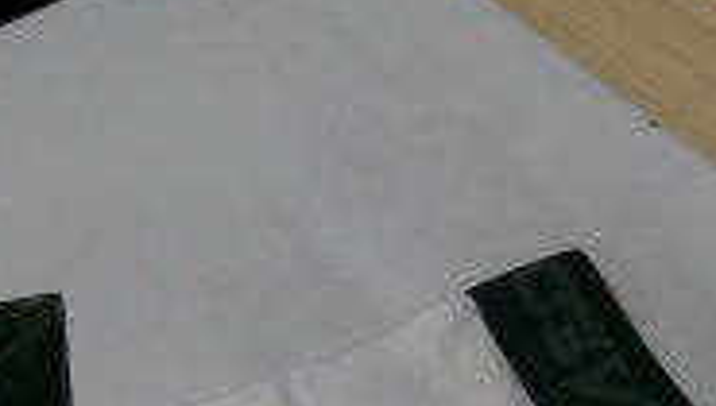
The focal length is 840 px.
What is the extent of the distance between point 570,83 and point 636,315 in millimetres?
98

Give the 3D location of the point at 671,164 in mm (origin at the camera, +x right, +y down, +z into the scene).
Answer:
(102, -12, 269)

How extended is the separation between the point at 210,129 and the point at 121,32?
7.1cm

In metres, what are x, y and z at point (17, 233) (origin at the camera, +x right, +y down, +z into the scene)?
(-0.110, 0.010, 0.276)

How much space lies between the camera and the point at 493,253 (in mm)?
252

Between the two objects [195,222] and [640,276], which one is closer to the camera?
[640,276]

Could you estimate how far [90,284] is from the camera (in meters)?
0.26

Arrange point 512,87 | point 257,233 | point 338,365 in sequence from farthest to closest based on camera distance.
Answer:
point 512,87, point 257,233, point 338,365

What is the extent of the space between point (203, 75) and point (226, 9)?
1.52 inches

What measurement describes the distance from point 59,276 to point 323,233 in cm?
8.2

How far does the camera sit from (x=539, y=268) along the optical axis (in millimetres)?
232

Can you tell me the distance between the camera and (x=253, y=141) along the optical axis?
0.29m

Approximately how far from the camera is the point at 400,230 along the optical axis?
0.858 feet

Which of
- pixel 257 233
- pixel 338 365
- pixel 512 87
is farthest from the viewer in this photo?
pixel 512 87

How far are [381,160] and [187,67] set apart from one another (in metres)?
0.09

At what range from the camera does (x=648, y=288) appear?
23.9 centimetres

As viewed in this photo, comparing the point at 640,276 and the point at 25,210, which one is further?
the point at 25,210

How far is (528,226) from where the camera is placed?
258 mm

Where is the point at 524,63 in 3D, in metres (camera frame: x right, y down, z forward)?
(0.061, -0.050, 0.307)

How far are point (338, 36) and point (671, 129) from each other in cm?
12.9

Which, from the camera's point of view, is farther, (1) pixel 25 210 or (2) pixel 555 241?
(1) pixel 25 210

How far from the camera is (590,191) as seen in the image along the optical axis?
0.866 ft

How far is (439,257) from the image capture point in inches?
9.97
